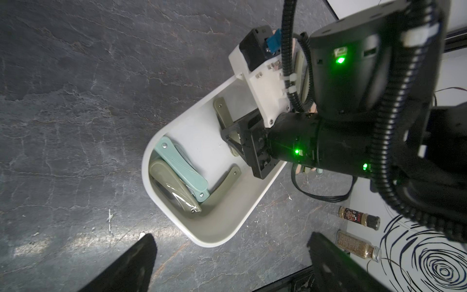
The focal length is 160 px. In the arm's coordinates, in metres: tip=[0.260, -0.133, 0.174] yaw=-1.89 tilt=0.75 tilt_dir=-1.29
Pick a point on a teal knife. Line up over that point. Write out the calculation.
Teal knife: at (181, 169)
Going straight down, the gripper lands at: (163, 182)
Offset right in the image ≈ 0.024 m
Offset up in the image ≈ 0.013 m
Image right, in the arm's axes = (cos(yaw), sin(yaw)) = (cos(-1.89), sin(-1.89)) = (-0.314, -0.949)
Image up, in the arm's axes = (-sin(yaw), cos(yaw)) = (0.949, -0.314)
Move = offset right × image right + offset up × image up = 0.024 × (-0.314, -0.949) + 0.013 × (0.949, -0.314) = (0.005, -0.027) m
Target = tip + move = (0.260, -0.133) + (0.005, -0.027) = (0.265, -0.160) m
Length of the move = √(0.005² + (-0.027)²) = 0.027 m
Lined up to begin with (within 0.02 m)? 0.027 ≥ 0.02, so no
